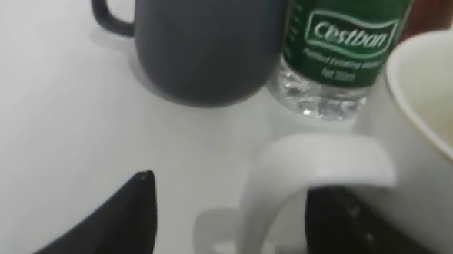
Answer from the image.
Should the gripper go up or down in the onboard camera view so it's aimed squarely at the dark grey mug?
up
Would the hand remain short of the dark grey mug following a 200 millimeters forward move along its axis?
no
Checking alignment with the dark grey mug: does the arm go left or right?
left
